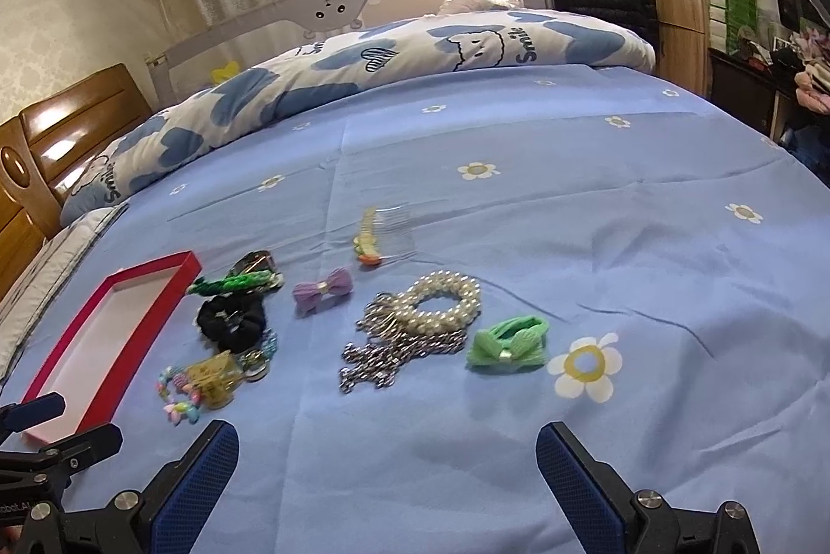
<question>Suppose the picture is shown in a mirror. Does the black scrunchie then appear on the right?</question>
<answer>yes</answer>
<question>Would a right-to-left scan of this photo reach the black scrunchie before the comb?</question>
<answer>no</answer>
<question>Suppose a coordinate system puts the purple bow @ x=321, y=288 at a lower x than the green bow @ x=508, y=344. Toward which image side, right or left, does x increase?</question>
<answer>right</answer>
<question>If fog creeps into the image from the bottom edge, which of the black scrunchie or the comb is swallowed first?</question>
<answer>the black scrunchie</answer>
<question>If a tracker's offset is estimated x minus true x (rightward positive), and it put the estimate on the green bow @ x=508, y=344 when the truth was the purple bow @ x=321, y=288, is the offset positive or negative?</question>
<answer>positive</answer>
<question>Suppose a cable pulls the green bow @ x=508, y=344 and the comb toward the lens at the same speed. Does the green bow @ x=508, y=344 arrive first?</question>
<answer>yes</answer>
